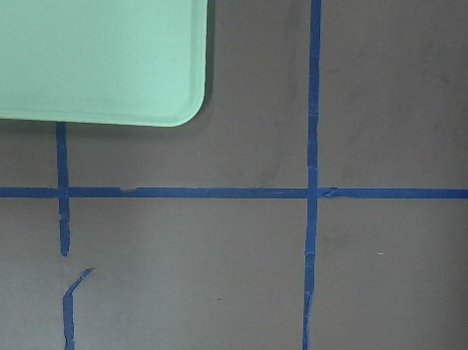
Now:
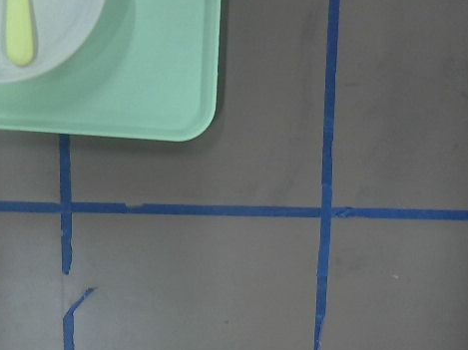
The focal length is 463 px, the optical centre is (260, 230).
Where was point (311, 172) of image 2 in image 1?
[297, 154]
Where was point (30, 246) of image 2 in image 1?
[30, 230]
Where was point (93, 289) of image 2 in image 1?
[90, 270]
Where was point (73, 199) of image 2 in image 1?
[70, 185]
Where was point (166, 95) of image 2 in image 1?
[156, 82]
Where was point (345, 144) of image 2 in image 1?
[330, 127]
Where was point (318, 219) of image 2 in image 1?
[305, 200]
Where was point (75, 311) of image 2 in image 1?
[74, 291]
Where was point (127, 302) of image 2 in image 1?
[123, 282]
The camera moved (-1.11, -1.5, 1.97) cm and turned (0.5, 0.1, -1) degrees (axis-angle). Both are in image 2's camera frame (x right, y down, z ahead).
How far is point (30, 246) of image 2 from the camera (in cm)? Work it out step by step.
Same point in image 1: (30, 230)
Lens distortion: small
Without the rotation = (30, 230) rotated by (-0.5, -0.1, 1) degrees = (29, 230)
Disparity in y = 230 - 246 = -16 px
Pixels from centre = 230 - 230 = 0 px
Depth = (focal length * move down - pixels from centre * move ahead) / disparity = (463 * (-1.5) - 0 * 1.97) / (-16) = (-694.5 - 0) / (-16) = -694.5 / (-16) = 43.4 cm
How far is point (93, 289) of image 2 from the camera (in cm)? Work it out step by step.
Same point in image 1: (90, 270)
Lens distortion: small
Without the rotation = (90, 270) rotated by (-0.5, -0.1, 1) degrees = (88, 271)
Disparity in y = 271 - 289 = -18 px
Pixels from centre = 271 - 230 = 41 px
Depth = (focal length * move down - pixels from centre * move ahead) / disparity = (463 * (-1.5) - 41 * 1.97) / (-18) = (-694.5 - 80.77) / (-18) = -775.27 / (-18) = 43.1 cm
